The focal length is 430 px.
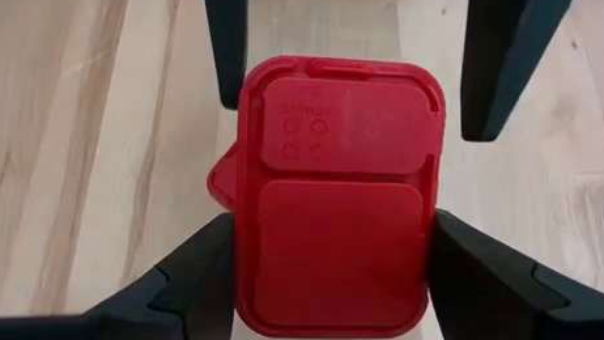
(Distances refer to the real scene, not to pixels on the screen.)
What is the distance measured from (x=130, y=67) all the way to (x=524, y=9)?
31.5 cm

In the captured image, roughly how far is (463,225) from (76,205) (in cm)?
28.7

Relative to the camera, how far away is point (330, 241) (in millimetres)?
95

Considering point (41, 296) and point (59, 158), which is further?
point (59, 158)

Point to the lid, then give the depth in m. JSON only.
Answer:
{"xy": [341, 255], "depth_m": 0.096}

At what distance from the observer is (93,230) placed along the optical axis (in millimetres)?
296

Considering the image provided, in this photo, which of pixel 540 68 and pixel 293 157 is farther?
pixel 540 68

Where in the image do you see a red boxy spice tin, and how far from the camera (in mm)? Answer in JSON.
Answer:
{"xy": [336, 216], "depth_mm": 94}

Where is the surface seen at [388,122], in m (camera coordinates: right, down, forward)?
(0.019, -0.011, 0.093)

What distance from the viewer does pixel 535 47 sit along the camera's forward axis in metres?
0.098

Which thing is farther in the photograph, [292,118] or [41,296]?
[41,296]

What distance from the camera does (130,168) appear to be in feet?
1.018

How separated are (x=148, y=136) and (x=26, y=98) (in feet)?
0.374

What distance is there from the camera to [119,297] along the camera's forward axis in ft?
0.210

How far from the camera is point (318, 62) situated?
9.2 cm

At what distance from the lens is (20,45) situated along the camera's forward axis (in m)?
0.354

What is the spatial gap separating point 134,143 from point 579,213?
1.042ft

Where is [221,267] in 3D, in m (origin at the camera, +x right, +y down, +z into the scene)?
(-0.016, 0.020, 0.085)

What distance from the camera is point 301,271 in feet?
0.313
